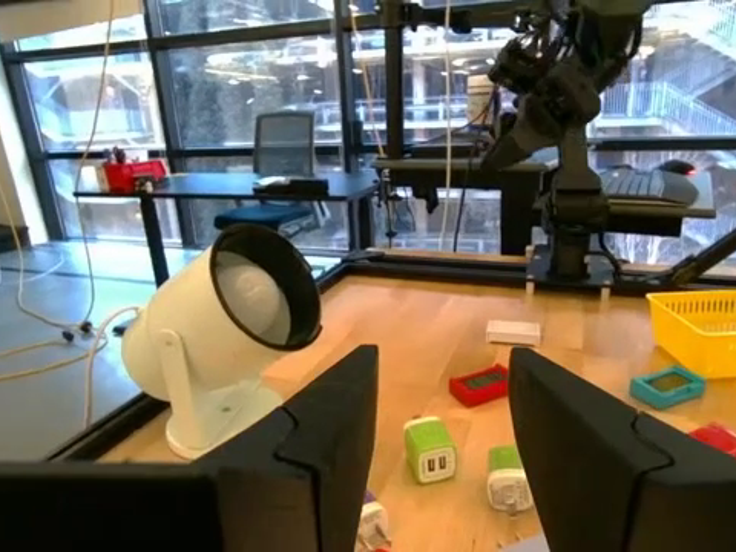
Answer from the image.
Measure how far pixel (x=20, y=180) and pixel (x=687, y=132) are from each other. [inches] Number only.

191.2

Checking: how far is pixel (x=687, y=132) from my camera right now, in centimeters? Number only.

260.0

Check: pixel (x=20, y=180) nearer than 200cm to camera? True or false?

False.

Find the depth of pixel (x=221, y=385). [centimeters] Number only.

41.0

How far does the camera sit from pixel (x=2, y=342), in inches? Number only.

113.9

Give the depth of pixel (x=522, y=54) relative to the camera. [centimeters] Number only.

52.3

